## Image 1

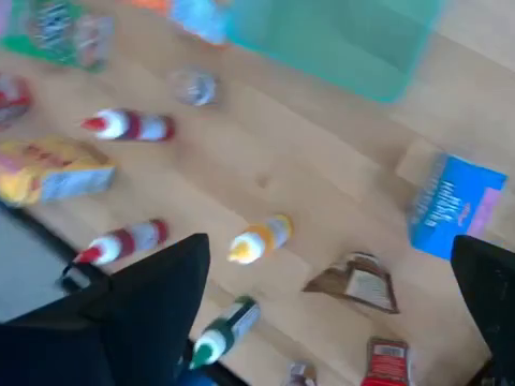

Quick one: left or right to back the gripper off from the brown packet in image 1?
left
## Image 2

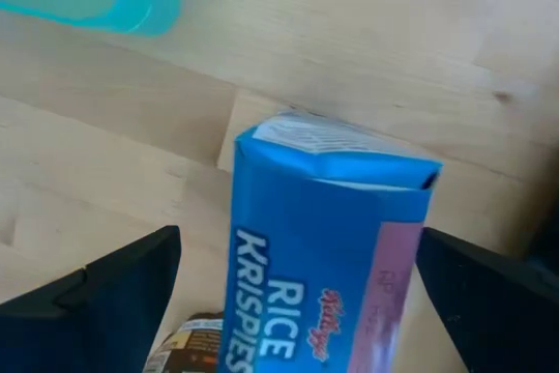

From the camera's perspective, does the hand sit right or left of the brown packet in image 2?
right
